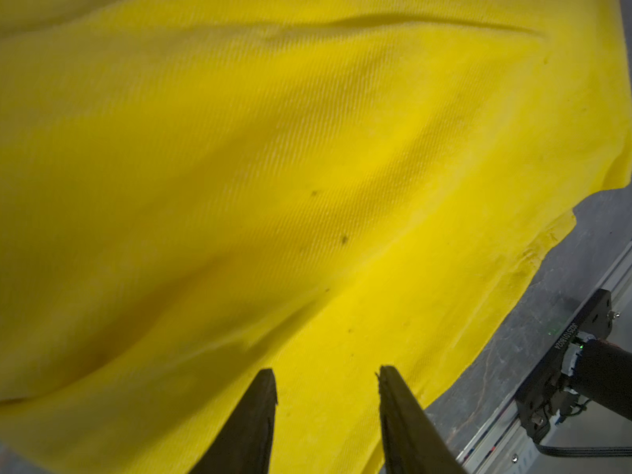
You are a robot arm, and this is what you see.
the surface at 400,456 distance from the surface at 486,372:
23.6 centimeters
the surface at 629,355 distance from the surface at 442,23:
37.1 centimeters
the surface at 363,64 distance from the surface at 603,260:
42.9 centimeters
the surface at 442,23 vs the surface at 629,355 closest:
the surface at 442,23
